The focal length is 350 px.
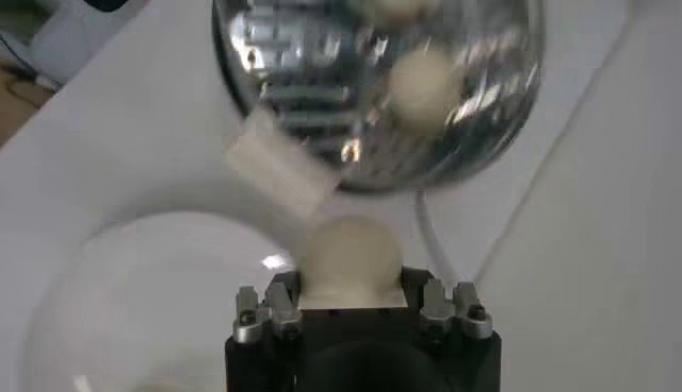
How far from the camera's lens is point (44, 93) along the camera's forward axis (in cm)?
88.9

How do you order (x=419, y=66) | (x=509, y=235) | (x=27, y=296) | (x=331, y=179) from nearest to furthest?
(x=331, y=179) → (x=419, y=66) → (x=27, y=296) → (x=509, y=235)

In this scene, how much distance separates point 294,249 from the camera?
0.47m

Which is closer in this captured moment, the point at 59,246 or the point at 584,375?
the point at 59,246

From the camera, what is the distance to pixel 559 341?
61.7 centimetres

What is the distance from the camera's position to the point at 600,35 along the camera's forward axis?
2.170ft

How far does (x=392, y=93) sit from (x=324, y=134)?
7.8 cm

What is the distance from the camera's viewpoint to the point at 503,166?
1.911ft

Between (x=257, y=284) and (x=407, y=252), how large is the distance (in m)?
0.22

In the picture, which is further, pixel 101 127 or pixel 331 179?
pixel 101 127

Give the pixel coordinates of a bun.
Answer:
(351, 254)

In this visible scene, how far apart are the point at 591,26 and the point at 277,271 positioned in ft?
2.38

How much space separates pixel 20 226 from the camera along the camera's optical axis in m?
0.37

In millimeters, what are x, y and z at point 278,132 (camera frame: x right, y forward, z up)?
(-49, 263, 52)

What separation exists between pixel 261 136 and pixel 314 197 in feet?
0.20

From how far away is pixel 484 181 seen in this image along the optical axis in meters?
0.57

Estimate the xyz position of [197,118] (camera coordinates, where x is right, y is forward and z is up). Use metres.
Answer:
(-0.180, 0.432, 0.103)

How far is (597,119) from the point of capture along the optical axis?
0.65m
